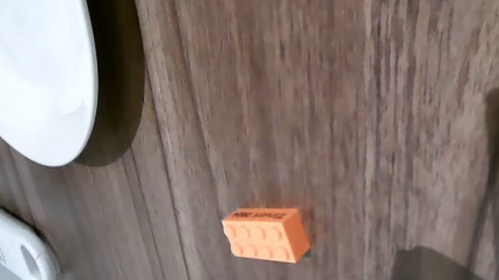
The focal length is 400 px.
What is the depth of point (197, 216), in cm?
20.3
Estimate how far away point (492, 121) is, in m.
0.10
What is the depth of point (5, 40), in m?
0.25
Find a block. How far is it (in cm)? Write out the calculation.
Pixel: (266, 234)
Opposite edges: (265, 208), (265, 259)
Size in pixels = 259 - 208 = 51 px
Real size ≈ 2.0 cm
Depth = focal length × real size / size in pixels = 400 × 2.0 / 51 = 15.7 cm
